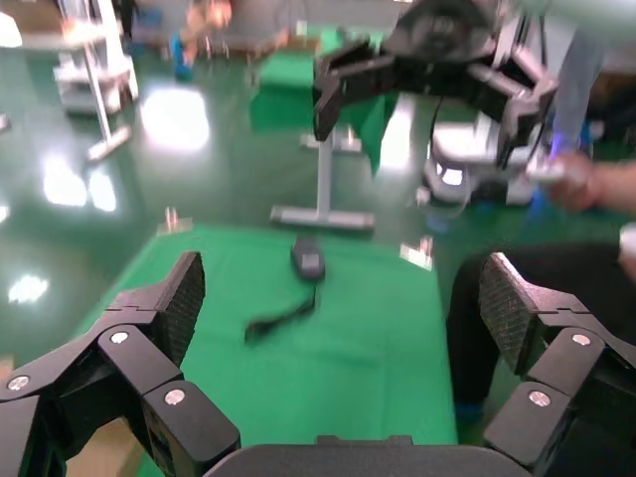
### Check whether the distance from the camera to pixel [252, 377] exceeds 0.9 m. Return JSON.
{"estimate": false}

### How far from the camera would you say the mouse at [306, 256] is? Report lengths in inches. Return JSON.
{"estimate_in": 31.6}

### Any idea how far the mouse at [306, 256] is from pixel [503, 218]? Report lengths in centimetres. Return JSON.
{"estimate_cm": 174.8}

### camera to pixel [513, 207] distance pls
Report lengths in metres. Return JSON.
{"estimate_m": 2.337}

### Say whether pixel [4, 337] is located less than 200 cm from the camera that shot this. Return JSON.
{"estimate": true}

